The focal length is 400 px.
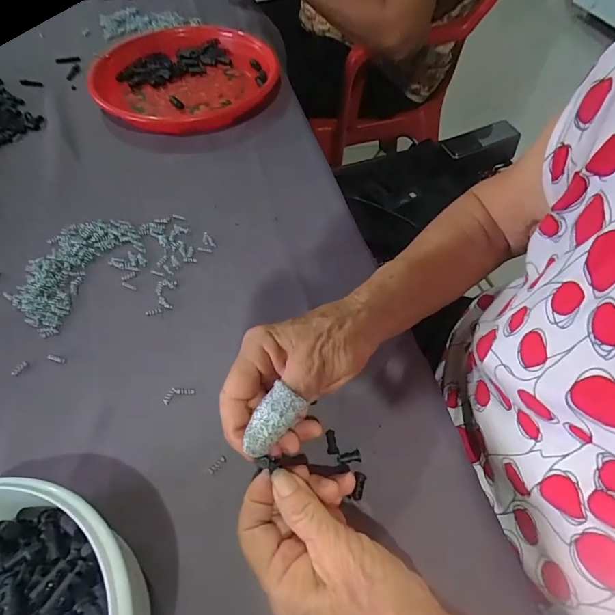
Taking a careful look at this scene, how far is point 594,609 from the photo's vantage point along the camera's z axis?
0.671ft

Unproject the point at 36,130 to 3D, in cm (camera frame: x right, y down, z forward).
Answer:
(-34.5, -22.5, 50.5)

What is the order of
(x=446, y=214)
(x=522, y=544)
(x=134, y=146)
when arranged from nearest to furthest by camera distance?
(x=522, y=544) → (x=446, y=214) → (x=134, y=146)

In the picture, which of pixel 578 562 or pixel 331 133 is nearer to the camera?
pixel 578 562

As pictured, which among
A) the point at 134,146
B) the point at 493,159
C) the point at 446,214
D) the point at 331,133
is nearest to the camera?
the point at 446,214

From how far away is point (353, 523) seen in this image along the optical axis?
25.9cm

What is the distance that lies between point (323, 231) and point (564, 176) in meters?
0.229

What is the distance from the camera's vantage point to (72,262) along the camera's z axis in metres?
0.386

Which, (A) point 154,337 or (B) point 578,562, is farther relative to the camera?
(A) point 154,337

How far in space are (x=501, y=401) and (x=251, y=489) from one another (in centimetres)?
18.4

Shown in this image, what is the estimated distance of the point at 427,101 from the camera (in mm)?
833

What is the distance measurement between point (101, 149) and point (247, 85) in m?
0.224

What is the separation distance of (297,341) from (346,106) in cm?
67.9

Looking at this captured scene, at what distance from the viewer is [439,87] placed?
0.821 meters

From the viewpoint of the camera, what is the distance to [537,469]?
9.66 inches

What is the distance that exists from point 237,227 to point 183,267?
2.81 inches

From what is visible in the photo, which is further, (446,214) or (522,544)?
(446,214)

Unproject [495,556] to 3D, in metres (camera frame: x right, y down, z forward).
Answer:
(0.121, 0.161, 0.256)

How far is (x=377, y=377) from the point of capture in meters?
0.327

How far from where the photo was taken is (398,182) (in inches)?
25.64

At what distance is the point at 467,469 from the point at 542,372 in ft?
0.332

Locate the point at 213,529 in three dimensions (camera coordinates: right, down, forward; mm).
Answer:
(-64, 150, 268)

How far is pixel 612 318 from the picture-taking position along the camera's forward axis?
188mm
